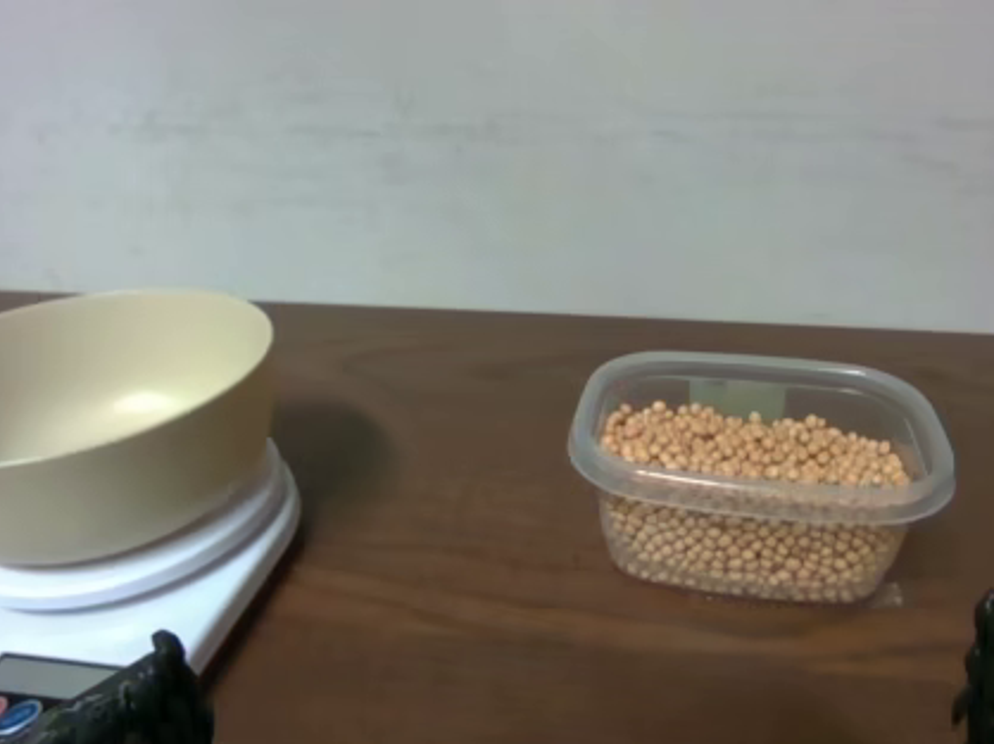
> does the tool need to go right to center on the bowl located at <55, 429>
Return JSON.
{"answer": false}
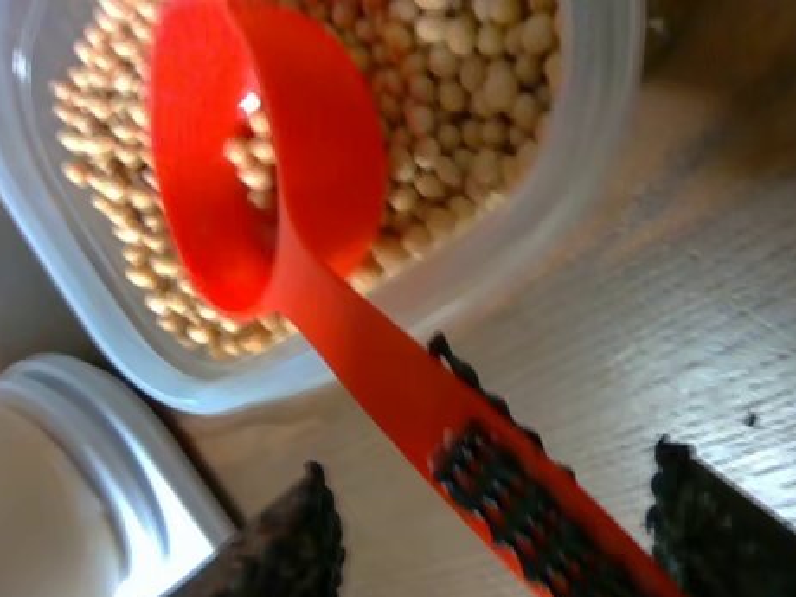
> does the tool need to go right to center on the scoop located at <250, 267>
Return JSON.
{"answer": false}
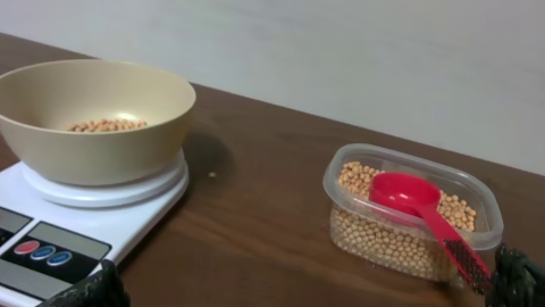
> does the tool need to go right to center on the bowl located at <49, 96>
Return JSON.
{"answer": false}
